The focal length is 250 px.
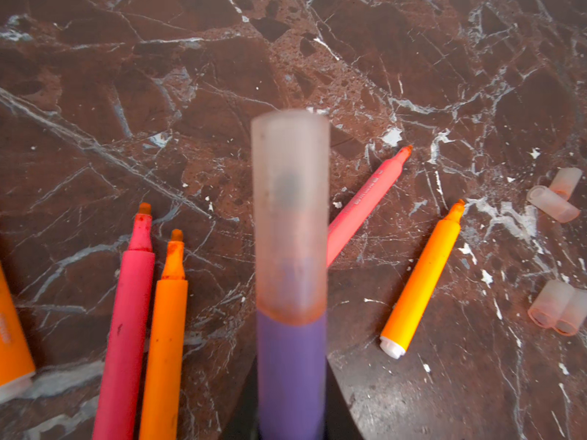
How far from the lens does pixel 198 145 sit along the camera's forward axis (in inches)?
6.38

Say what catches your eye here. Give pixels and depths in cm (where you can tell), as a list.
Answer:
- purple pen (290,365)
- red-pink pen (127,323): 11.7 cm
- orange pen (166,343): 11.8 cm
- translucent pinkish cap (290,213)

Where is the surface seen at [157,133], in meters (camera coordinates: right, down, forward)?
(-0.087, -0.052, 0.158)

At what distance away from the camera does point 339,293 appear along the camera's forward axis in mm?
159

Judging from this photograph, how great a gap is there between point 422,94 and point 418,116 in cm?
2.4

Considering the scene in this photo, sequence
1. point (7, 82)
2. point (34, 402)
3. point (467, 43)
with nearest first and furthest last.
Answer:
point (34, 402)
point (7, 82)
point (467, 43)

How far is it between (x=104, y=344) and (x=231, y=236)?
80 millimetres

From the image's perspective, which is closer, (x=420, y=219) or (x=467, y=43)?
(x=420, y=219)

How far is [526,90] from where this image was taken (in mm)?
262

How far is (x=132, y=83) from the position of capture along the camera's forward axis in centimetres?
16.2

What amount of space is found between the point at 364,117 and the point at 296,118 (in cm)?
17.3

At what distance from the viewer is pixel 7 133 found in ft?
0.453

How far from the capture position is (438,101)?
0.226 metres

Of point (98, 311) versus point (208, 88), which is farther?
point (208, 88)

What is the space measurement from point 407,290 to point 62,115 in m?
0.236

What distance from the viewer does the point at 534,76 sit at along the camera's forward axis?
0.273 metres

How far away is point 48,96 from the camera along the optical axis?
0.485ft

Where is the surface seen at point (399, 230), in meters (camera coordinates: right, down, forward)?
(0.078, 0.007, 0.181)
